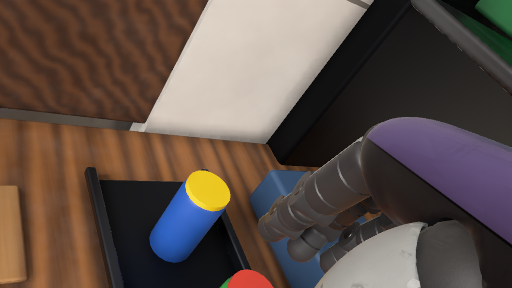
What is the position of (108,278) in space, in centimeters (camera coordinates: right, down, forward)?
(-18.3, 16.7, 52.9)

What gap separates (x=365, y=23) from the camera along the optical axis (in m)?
0.79

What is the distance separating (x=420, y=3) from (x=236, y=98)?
0.36 metres

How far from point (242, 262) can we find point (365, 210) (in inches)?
14.52

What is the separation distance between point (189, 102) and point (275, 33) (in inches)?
7.86

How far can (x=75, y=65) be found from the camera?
644 millimetres

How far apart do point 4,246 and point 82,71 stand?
281mm

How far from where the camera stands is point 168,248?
1.922 feet

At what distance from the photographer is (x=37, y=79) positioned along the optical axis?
636mm

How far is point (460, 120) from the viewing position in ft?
3.77

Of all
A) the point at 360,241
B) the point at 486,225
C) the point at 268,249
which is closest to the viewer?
the point at 486,225

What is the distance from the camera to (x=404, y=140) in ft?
0.56

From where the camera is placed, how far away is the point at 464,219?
12.0 cm

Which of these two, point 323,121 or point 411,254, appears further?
point 323,121

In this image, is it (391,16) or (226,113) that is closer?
(391,16)

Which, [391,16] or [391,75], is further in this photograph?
[391,75]

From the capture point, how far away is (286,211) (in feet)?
0.97

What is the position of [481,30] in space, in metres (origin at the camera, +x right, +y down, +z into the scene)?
(0.391, -0.197, 0.740)

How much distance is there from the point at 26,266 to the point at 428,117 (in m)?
0.92

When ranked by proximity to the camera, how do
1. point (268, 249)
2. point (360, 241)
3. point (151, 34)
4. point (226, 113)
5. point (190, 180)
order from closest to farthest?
point (360, 241) < point (190, 180) < point (151, 34) < point (268, 249) < point (226, 113)

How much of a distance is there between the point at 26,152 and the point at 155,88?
0.23 metres

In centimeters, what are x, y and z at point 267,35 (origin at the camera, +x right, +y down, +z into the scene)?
(2.0, -18.8, 74.1)

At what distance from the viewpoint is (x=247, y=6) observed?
0.68 m
